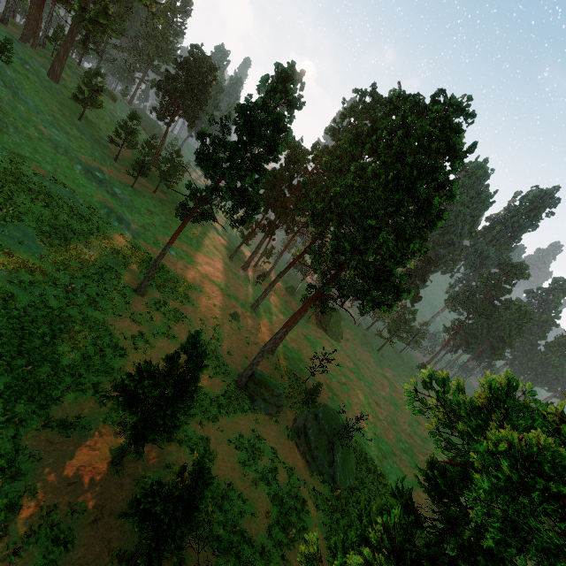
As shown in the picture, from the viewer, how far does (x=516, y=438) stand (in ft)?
12.1

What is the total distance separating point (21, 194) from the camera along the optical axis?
24.9 metres

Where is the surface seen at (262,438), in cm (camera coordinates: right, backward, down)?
(-184, -2509, 1376)

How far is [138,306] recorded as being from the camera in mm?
27344

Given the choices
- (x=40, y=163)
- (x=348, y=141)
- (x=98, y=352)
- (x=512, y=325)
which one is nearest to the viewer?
(x=98, y=352)

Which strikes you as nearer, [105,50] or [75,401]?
[75,401]

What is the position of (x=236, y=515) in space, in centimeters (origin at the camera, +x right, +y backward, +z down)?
(-288, -1753, 1438)

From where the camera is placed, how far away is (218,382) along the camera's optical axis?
1077 inches

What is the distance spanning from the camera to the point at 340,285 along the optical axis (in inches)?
1146

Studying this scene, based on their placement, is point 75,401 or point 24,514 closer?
point 24,514

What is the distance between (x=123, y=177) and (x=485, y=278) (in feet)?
269

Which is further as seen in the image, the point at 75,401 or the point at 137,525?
the point at 75,401

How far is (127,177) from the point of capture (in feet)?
154

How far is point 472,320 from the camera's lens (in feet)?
239

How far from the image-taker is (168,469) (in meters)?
17.0

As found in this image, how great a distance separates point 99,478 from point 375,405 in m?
41.3

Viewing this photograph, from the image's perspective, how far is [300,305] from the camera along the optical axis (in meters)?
65.2

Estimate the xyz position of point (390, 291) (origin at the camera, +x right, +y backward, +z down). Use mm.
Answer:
(9012, -23734, 705)

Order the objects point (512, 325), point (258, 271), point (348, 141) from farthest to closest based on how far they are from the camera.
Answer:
1. point (512, 325)
2. point (258, 271)
3. point (348, 141)

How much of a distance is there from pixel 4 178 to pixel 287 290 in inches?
1983

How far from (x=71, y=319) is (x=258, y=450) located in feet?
58.4

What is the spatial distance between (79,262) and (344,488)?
31.5 metres

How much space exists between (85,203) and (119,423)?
25.8 m
